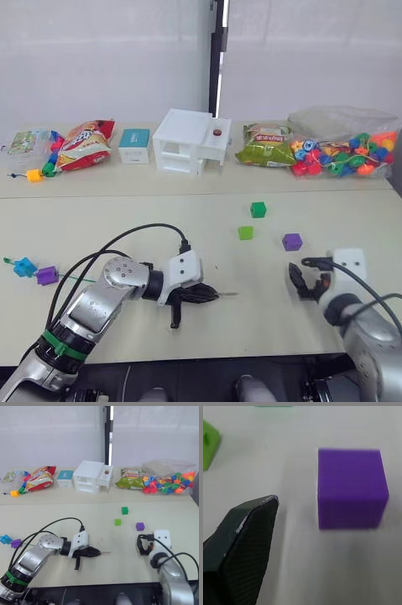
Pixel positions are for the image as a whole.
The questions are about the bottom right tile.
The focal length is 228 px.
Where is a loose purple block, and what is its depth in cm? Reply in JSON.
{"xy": [353, 488], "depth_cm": 9.0}
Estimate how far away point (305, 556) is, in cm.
10.0
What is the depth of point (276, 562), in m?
0.10
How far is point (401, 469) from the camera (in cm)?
13.4
